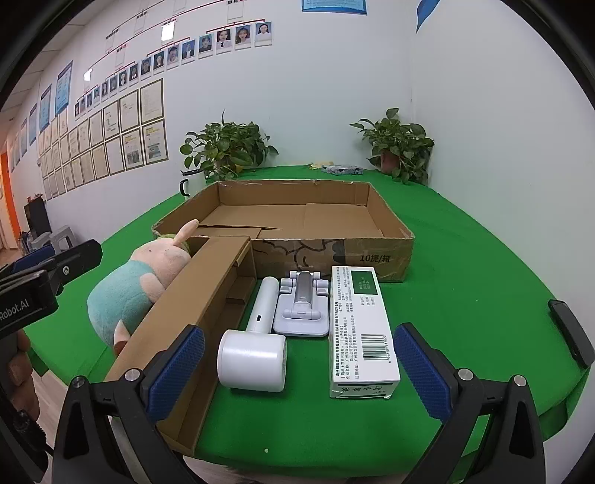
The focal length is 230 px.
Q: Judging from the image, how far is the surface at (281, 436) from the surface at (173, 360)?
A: approximately 17 cm
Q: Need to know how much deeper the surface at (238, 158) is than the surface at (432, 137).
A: approximately 27 cm
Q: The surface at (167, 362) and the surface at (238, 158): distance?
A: approximately 126 cm
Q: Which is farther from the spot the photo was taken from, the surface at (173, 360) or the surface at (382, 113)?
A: the surface at (382, 113)
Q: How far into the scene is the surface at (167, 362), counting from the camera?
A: approximately 7 cm
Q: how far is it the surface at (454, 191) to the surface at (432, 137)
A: approximately 35 cm
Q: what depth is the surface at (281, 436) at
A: approximately 17 cm
